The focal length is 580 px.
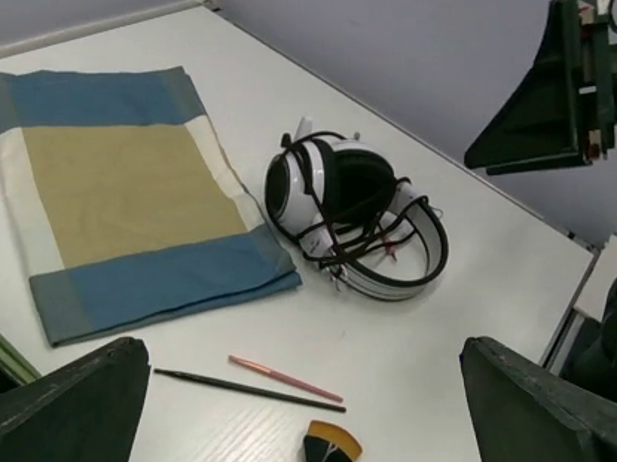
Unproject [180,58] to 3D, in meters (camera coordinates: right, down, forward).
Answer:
(-0.174, -0.233, 0.816)

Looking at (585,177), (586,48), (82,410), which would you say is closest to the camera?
(82,410)

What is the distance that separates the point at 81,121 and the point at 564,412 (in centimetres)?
65.5

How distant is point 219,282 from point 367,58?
1.622 feet

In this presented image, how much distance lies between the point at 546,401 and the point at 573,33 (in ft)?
1.123

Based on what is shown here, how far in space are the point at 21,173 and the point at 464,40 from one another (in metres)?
0.571

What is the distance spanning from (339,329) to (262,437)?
138 millimetres

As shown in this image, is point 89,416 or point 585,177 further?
point 585,177

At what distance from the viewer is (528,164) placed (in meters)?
0.413

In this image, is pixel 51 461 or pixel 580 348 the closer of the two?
pixel 51 461

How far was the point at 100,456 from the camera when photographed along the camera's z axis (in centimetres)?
11.6

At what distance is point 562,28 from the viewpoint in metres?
0.373

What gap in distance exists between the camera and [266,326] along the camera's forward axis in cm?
52.9

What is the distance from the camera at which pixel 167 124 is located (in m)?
0.696

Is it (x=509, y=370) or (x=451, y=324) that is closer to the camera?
(x=509, y=370)

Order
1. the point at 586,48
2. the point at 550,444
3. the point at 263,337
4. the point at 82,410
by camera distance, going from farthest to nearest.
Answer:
the point at 263,337
the point at 586,48
the point at 82,410
the point at 550,444

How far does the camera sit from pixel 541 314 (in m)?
0.638

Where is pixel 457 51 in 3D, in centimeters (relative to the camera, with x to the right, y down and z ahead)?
(20.3, -24.4, 80.6)

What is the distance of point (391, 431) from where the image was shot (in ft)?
1.582

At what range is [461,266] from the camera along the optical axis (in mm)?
661

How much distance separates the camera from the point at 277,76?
0.855 m

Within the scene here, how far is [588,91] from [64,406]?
0.385 meters

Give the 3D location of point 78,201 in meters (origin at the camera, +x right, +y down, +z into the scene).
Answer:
(-0.223, -0.028, 0.571)
